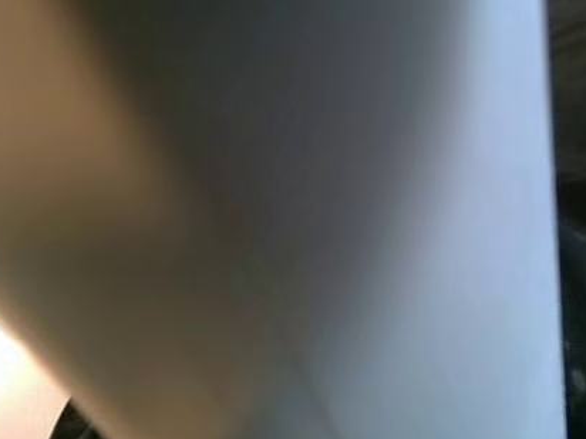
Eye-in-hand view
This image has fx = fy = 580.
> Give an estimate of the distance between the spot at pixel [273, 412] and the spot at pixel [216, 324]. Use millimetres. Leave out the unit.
13
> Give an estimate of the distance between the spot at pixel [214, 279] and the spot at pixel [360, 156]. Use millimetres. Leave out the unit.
24
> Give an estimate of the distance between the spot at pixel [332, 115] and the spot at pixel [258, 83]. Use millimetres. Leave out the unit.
10
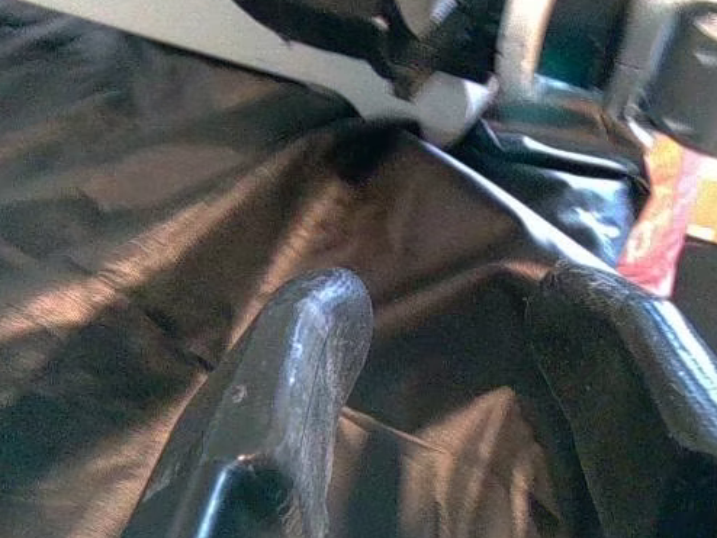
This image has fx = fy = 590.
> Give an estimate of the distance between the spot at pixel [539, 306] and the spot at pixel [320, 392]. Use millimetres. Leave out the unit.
44
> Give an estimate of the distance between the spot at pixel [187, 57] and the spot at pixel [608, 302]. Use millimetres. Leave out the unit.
240
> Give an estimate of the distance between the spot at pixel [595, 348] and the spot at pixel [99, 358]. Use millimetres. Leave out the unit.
137
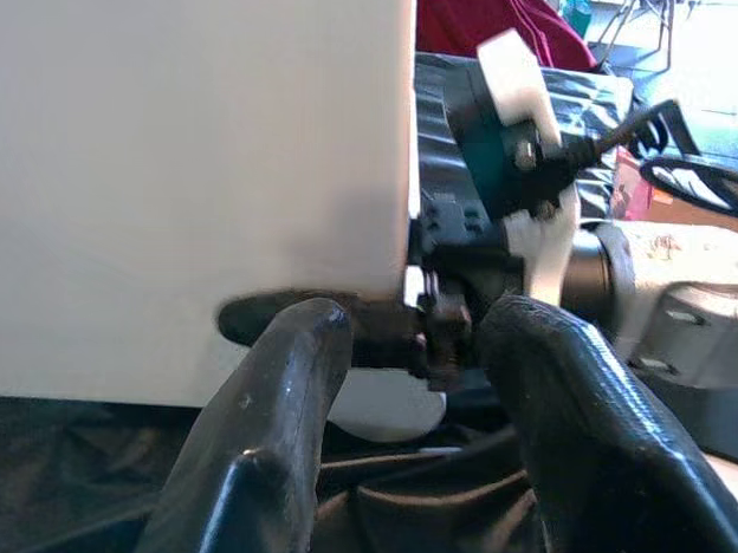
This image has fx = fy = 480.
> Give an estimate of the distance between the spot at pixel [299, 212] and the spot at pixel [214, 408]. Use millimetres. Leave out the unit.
89
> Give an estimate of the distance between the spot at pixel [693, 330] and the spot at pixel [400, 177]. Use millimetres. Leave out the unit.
125
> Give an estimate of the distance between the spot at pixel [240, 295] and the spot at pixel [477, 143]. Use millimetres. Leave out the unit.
93
